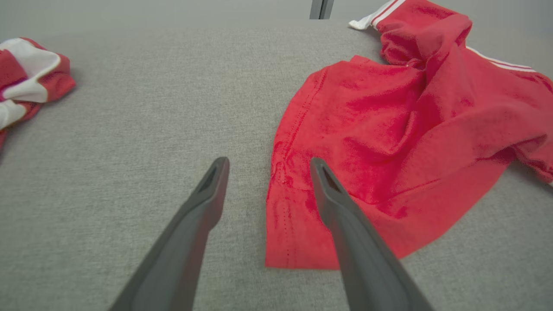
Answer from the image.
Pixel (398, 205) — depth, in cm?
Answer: 13.5 centimeters
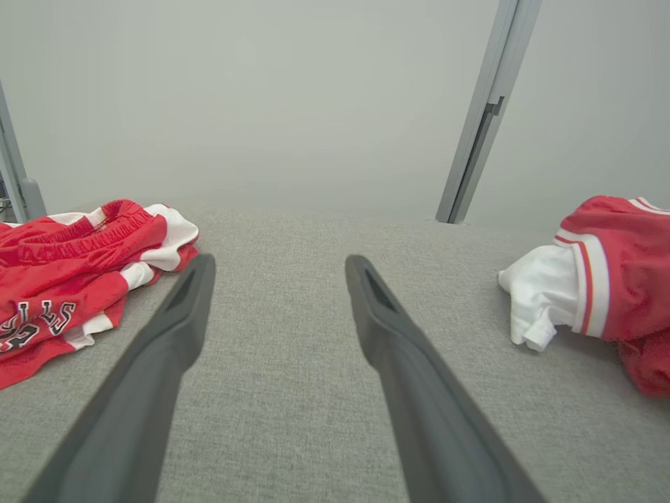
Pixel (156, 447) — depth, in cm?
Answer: 6.2 centimeters
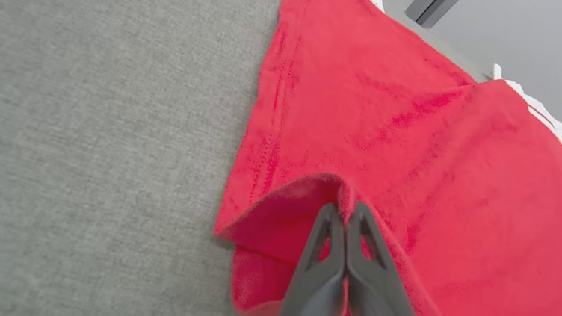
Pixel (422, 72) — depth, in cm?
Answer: 29.2 centimeters
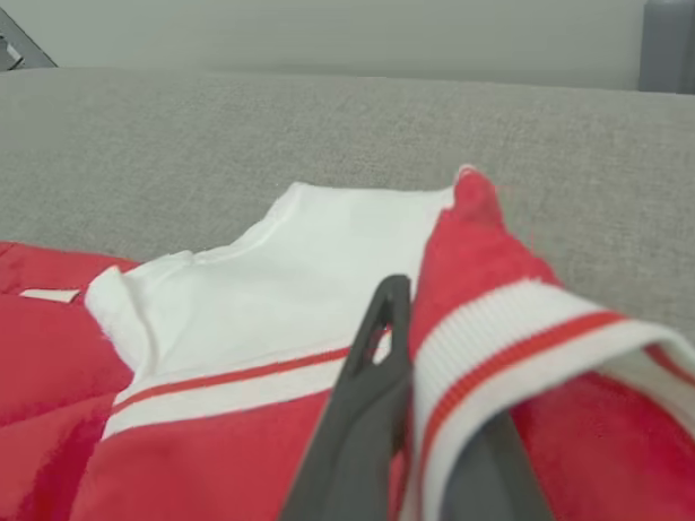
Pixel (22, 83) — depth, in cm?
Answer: 46.2 centimeters
